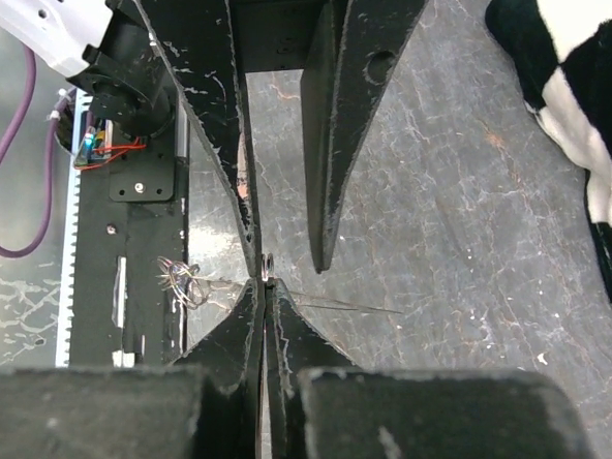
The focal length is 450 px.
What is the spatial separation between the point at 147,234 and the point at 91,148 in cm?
11.6

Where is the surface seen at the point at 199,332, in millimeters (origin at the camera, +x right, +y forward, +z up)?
(-108, 440, -103)

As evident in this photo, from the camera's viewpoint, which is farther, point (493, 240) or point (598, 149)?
point (493, 240)

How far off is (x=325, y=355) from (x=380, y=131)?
43.8 centimetres

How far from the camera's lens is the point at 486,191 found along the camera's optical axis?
1.597 feet

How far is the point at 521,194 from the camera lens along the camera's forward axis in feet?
1.601

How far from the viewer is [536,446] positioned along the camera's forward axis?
31 millimetres

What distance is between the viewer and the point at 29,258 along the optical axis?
0.443 meters

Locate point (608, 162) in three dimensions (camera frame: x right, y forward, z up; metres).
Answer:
(0.268, 0.419, 0.059)

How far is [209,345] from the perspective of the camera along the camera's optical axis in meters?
0.089

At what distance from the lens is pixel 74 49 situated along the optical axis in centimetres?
32.7

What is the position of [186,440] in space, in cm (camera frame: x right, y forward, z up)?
(-0.9, 3.1, -1.5)

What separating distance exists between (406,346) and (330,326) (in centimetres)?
7.8

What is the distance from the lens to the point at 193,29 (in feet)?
0.327

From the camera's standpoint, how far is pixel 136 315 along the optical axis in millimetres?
436

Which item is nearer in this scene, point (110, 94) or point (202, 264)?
point (110, 94)

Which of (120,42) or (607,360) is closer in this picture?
(120,42)

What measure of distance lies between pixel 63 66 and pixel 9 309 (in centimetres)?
25.5

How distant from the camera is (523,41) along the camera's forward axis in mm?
467

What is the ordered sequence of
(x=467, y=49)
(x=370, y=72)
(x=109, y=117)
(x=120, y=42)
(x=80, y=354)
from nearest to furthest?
(x=370, y=72), (x=120, y=42), (x=109, y=117), (x=80, y=354), (x=467, y=49)

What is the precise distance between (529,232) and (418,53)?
231mm

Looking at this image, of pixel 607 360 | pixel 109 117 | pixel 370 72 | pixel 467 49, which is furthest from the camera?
pixel 467 49

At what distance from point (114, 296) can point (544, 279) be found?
1.432 ft
